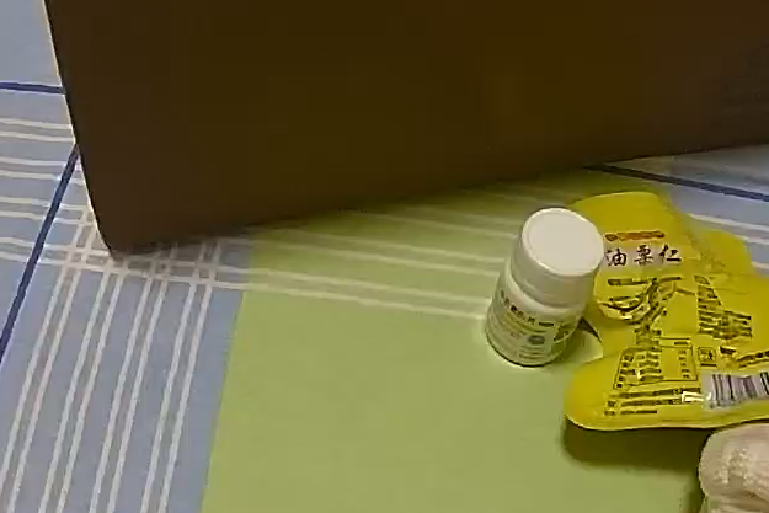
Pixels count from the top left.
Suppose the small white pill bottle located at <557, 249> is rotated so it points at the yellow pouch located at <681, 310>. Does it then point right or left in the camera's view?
right
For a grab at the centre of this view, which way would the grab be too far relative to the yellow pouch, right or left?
left
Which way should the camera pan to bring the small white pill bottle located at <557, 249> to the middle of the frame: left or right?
right
